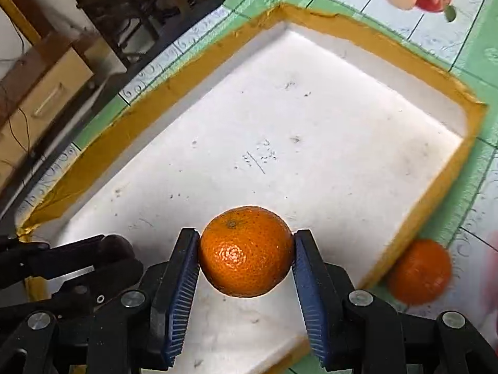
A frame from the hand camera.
Ignore everything else; how wide is the small orange located at (245, 256)?
Answer: 0.03 m.
Guess how far the small orange located at (245, 256) is from the lens.
Answer: 0.10 m.
